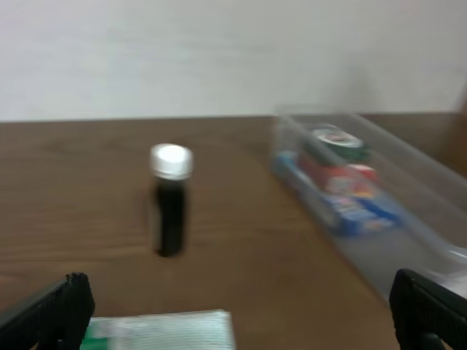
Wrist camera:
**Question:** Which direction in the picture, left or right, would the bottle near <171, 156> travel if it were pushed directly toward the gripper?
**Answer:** Right

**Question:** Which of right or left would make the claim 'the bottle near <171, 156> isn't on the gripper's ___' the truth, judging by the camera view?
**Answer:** Right

